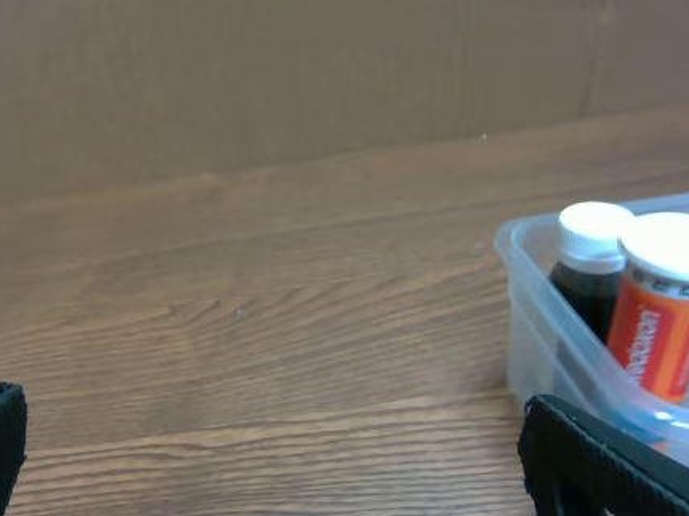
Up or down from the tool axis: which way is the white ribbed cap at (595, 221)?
Down
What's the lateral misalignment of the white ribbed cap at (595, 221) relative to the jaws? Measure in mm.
Right: 141 mm
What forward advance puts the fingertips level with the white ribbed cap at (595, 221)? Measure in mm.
133 mm
